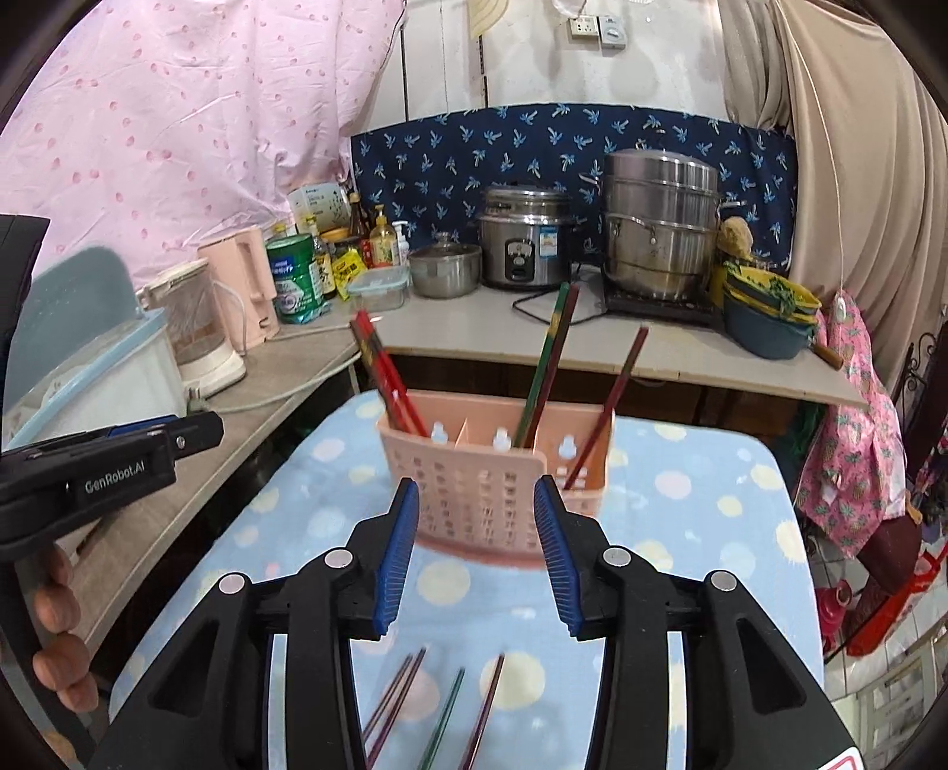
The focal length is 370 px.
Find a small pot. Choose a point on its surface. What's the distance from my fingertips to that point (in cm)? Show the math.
Where the fingertips would meet: pixel (479, 499), depth ≈ 12.9 cm
Small pot: pixel (445, 268), depth ≈ 83.1 cm
Forward = object depth − fingertip depth = 83.1 − 12.9 = 70.2 cm
Right of the fingertips ≈ -7.4 cm
Down from the fingertips ≈ -34.3 cm
Distance = √(forward² + right² + down²) = √(70.2² + (-7.4)² + (-34.3)²) = 78.5 cm
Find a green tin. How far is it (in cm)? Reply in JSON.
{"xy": [291, 255], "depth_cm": 71.7}
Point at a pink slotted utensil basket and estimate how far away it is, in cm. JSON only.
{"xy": [475, 487], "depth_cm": 28.0}
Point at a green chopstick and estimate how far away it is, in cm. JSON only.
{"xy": [521, 429], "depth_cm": 30.9}
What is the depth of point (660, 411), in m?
0.723
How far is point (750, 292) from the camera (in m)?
0.544
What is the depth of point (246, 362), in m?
0.604
